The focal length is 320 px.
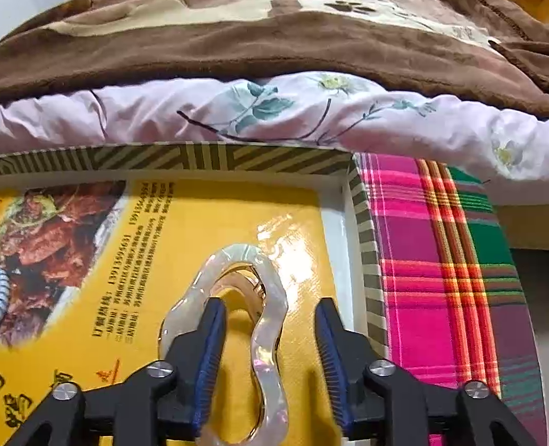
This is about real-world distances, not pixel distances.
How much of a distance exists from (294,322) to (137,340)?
0.080 meters

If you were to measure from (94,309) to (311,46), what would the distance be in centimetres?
50.3

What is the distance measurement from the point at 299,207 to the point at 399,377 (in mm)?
138

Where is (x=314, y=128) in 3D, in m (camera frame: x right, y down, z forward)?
(0.047, -0.112, 0.367)

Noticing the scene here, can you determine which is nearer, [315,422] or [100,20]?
[315,422]

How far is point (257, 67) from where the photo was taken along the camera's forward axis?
0.421 metres

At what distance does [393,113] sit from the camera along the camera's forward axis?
364 mm

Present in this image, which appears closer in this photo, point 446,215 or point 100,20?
point 446,215

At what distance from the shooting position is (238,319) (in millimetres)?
154

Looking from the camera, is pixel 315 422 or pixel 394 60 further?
pixel 394 60

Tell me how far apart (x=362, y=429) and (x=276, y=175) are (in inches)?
6.25

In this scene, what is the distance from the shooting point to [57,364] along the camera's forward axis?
13.0cm

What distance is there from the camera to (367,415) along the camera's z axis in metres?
0.066

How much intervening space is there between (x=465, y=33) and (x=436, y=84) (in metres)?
0.521

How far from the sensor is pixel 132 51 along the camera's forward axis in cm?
46.1

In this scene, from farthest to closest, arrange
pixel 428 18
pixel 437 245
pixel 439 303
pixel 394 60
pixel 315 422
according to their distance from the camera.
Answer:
pixel 428 18 > pixel 394 60 > pixel 437 245 > pixel 439 303 > pixel 315 422

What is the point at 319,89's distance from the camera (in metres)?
0.385

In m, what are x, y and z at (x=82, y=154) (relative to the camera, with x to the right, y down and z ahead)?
(-0.135, -0.049, 0.194)

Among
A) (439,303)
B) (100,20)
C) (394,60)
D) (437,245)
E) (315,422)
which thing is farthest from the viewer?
(100,20)

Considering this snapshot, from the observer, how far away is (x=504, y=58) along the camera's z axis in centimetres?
60.5

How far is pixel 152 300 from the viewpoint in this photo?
0.518ft

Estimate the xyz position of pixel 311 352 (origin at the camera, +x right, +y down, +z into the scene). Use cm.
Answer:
(1.8, 6.2, 14.5)

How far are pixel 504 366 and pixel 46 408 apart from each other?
0.678 feet
